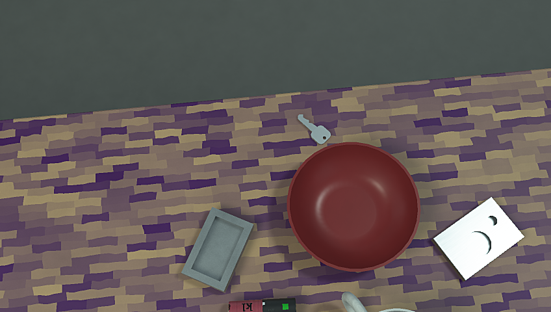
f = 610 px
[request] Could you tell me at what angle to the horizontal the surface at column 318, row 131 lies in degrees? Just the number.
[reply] 1
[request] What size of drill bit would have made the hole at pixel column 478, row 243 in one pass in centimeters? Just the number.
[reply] 2.8
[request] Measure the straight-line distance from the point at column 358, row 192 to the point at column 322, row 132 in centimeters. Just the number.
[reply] 8.2
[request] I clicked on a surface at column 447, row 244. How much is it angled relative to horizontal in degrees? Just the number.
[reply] 0
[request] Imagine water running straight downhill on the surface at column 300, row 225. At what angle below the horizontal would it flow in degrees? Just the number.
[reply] 54
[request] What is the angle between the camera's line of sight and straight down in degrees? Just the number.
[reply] 19
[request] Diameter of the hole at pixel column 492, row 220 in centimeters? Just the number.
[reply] 1.1
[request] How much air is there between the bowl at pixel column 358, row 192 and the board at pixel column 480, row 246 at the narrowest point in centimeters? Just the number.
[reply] 3.3
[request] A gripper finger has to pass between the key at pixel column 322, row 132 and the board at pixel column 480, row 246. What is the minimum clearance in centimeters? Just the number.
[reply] 16.2
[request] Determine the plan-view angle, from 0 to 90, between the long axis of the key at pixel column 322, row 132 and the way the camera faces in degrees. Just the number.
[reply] 44
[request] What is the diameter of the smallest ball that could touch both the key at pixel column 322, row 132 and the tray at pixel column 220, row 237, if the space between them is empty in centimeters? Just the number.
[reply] 12.3
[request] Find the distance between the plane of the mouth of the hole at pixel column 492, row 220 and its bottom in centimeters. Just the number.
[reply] 0.7
